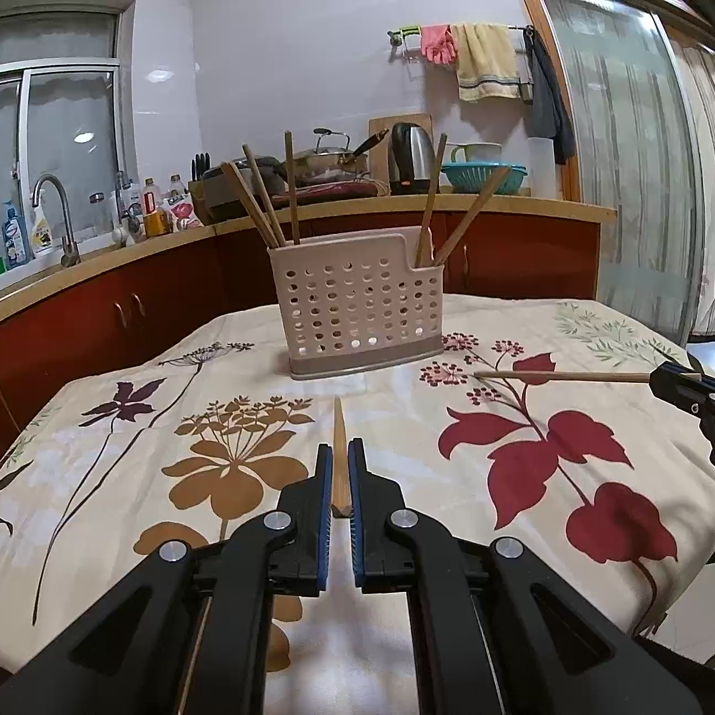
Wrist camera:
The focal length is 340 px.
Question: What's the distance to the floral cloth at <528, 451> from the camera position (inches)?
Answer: 9.1 inches

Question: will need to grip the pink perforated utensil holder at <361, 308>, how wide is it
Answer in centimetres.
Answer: 18.0 centimetres

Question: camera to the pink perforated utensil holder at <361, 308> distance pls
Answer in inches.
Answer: 13.7 inches

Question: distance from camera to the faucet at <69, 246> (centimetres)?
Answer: 86.1 centimetres

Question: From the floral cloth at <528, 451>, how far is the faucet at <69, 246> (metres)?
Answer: 1.380 metres

